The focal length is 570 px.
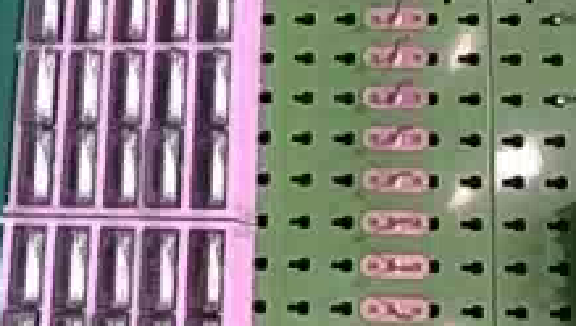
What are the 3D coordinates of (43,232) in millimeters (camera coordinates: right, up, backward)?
(-225, -65, -525)

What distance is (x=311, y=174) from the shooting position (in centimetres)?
67.1

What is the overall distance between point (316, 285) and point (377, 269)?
72 millimetres

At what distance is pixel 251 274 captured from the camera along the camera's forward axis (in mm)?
632

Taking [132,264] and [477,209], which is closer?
[132,264]

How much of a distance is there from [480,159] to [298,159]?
0.212 metres

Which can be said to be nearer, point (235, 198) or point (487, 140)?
point (235, 198)

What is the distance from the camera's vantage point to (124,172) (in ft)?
1.732

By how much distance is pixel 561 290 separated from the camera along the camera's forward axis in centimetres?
63.0

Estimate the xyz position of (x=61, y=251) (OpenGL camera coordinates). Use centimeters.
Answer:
(-20.8, -8.1, -52.4)

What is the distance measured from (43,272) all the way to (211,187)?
0.172m

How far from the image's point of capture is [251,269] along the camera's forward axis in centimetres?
63.0

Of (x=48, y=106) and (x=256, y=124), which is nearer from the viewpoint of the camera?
(x=48, y=106)

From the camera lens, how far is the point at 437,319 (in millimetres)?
634

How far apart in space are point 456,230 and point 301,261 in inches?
7.25

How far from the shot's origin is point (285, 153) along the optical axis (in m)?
0.678

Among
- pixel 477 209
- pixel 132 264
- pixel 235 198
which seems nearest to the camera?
pixel 132 264

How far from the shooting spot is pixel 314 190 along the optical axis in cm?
66.9

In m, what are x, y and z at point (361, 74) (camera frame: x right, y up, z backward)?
(0.089, 0.106, -0.685)

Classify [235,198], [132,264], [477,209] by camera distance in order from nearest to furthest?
[132,264] → [235,198] → [477,209]

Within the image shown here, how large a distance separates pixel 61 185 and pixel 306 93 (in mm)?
301

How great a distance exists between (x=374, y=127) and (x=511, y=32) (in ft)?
0.660

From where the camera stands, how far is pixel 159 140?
530 millimetres
